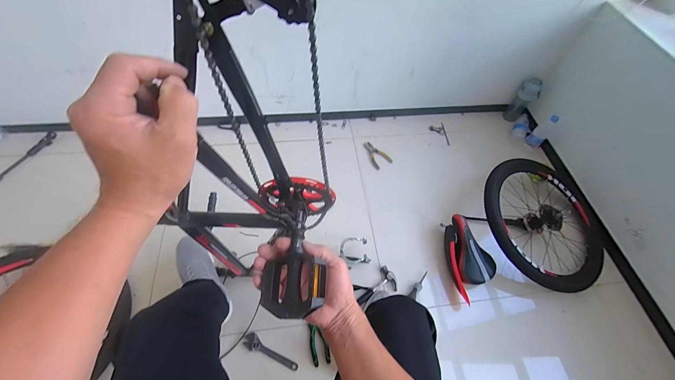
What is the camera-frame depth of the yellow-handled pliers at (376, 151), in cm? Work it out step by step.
Opposite edges: (365, 142), (379, 169)
Real span across the view ≈ 14.4 cm
Span in pixels = sqrt((379 - 365)^2 + (169 - 142)^2) = 30 px
Focal length ≈ 280 px
Distance from the camera = focal length * real span / span in pixels = 280 * 14.4 / 30 = 134.4 cm
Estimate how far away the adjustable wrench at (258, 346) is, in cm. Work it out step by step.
Opposite edges: (245, 335), (294, 371)
Real span across the view ≈ 19.2 cm
Span in pixels = sqrt((294 - 245)^2 + (371 - 335)^2) = 61 px
Distance from the camera = focal length * real span / span in pixels = 280 * 19.2 / 61 = 88.1 cm
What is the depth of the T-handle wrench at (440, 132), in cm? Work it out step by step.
Opposite edges: (428, 126), (450, 144)
Real span across the view ≈ 13.9 cm
Span in pixels = sqrt((450 - 428)^2 + (144 - 126)^2) = 28 px
Distance from the camera = focal length * real span / span in pixels = 280 * 13.9 / 28 = 139.0 cm
